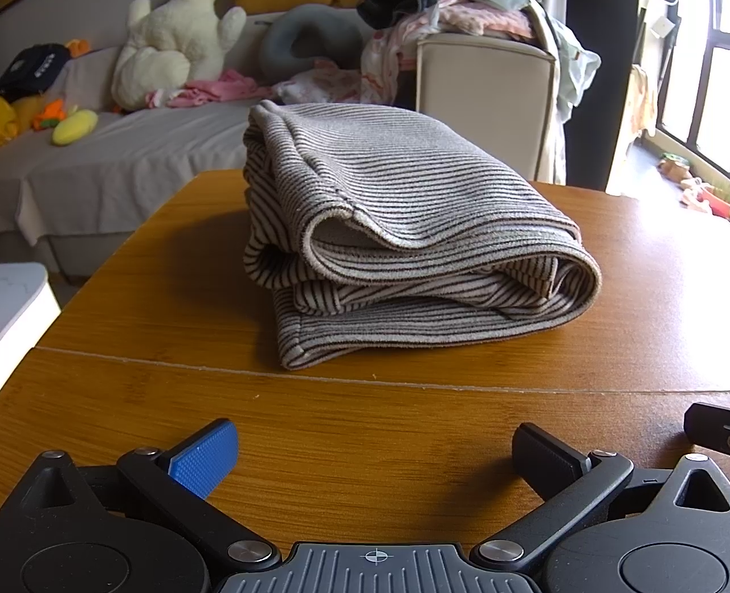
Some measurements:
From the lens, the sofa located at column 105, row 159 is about 86.1 centimetres away.
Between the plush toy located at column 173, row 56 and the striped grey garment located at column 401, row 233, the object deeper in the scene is the plush toy.
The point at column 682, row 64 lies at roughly 244.8 centimetres from the camera.
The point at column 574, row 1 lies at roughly 86.6 centimetres from the camera.
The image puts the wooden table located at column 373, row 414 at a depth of 16.6 centimetres.
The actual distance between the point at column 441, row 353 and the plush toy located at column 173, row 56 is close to 140.9 centimetres.
